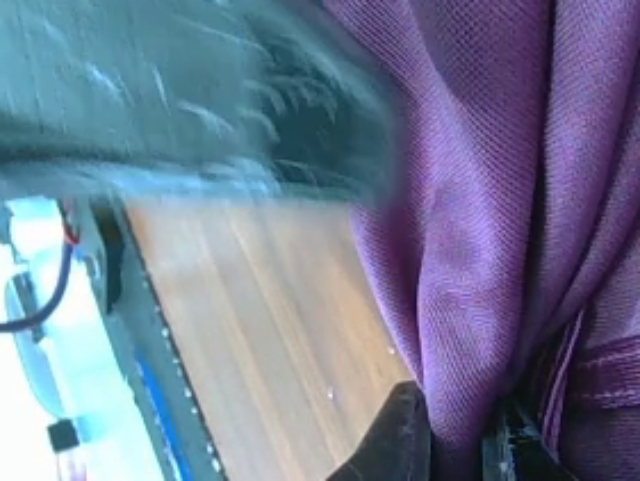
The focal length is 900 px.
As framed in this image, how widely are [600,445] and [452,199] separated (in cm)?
4.0

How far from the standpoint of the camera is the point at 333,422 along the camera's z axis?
23.3cm

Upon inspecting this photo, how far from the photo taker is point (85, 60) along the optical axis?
81mm

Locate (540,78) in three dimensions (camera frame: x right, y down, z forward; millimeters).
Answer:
(25, -18, 101)

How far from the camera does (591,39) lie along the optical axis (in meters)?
0.096

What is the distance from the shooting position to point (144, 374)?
458 mm

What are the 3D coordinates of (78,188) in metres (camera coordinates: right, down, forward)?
(-0.021, -0.005, 0.085)

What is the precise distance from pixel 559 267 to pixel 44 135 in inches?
2.33

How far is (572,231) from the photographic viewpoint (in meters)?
0.104

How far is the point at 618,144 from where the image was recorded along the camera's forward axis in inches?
4.00

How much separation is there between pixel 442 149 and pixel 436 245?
1.3 cm

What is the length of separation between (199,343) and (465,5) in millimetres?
268

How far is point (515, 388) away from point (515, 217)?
0.030 m

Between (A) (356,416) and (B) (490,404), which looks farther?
(A) (356,416)

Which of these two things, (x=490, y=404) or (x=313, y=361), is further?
(x=313, y=361)

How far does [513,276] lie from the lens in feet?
0.349

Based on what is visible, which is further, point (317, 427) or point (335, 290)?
point (317, 427)

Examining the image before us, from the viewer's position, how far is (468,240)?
108mm

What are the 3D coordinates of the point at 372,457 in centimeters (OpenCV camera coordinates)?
(0.6, 2.6, 10.8)

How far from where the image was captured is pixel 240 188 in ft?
0.270

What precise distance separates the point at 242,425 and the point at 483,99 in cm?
24.0

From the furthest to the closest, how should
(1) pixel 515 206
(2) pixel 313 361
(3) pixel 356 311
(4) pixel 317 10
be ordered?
(2) pixel 313 361
(3) pixel 356 311
(1) pixel 515 206
(4) pixel 317 10

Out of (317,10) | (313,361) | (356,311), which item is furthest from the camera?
(313,361)
